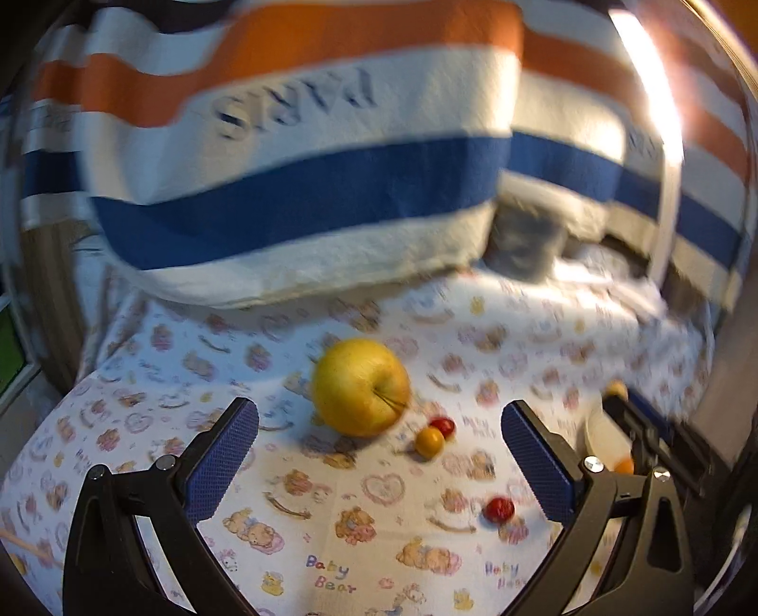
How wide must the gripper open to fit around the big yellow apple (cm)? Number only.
8.4

